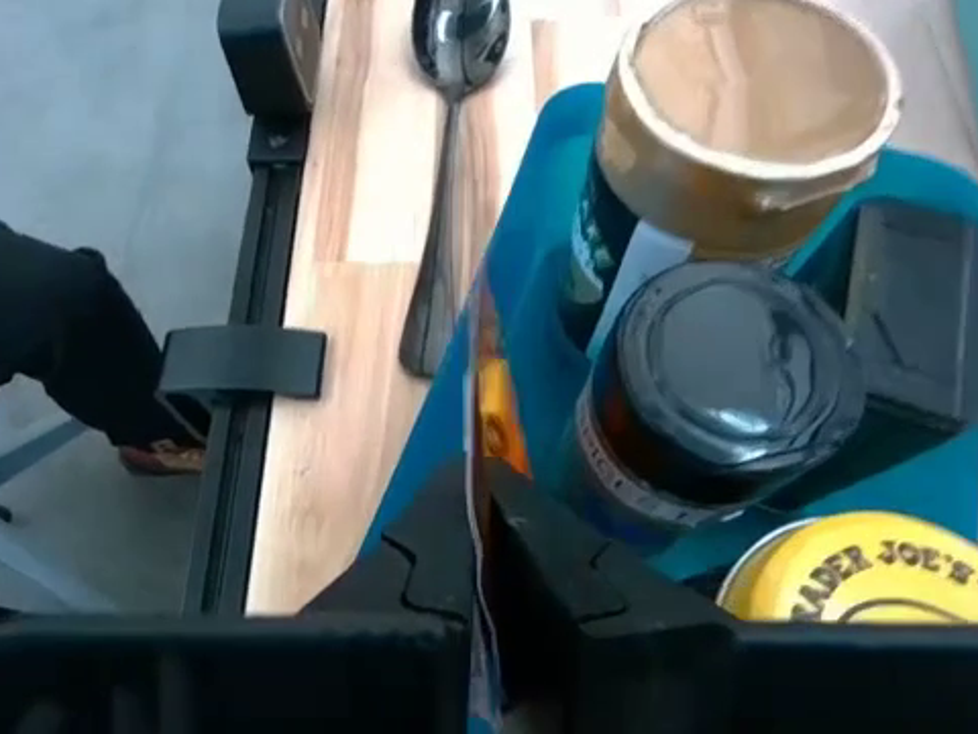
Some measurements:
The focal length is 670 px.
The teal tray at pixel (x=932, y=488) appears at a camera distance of 156 millimeters.
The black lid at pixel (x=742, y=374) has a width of 42 millimeters.
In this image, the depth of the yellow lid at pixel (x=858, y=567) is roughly 100 millimeters.
